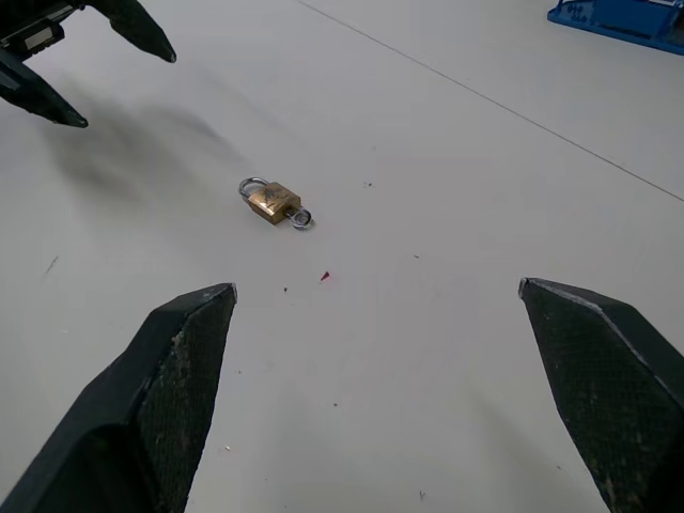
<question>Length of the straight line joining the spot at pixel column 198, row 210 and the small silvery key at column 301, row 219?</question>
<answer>About 6.5 cm, straight-line.</answer>
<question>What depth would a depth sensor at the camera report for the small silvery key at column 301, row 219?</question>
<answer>Maybe 25.0 cm.</answer>
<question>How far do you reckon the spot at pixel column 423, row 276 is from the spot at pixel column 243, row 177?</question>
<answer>Estimated: 13.6 cm.</answer>
